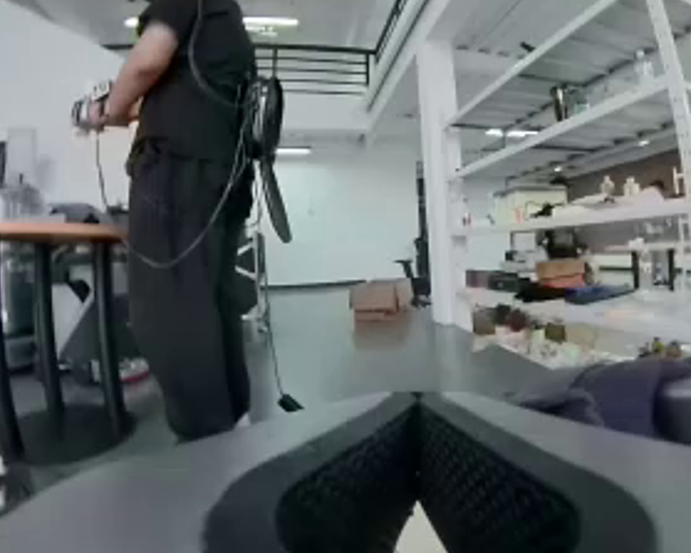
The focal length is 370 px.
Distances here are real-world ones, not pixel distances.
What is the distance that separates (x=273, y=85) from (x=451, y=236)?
1.963 m

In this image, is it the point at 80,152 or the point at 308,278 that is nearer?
the point at 80,152

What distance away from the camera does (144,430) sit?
140.5cm

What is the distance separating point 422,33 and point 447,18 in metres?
0.371

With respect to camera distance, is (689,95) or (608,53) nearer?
(689,95)

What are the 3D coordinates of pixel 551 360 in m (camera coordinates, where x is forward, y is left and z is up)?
(1.971, -1.163, -0.526)

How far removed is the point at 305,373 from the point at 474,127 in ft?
7.095

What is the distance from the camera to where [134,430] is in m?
1.401

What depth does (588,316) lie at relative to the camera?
1400 mm

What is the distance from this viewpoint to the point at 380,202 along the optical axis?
5.944 metres

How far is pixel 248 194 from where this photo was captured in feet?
3.829

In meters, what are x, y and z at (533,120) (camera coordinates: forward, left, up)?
(2.487, -1.455, 1.195)

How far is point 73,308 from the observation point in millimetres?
1821

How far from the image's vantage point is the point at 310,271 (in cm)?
591.5

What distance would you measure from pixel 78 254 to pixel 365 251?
4494mm

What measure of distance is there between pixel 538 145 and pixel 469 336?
138.5 cm

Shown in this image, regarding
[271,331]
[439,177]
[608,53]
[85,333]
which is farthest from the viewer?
[271,331]

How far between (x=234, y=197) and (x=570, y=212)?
54.20 inches

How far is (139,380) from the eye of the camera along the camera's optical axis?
6.454 feet

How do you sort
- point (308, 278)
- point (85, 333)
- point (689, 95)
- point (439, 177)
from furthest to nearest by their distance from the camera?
point (308, 278) → point (439, 177) → point (85, 333) → point (689, 95)

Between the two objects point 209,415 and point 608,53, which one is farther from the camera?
point 608,53

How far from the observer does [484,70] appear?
322.1cm

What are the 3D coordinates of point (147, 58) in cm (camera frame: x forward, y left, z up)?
(85.6, 55.3, 55.4)
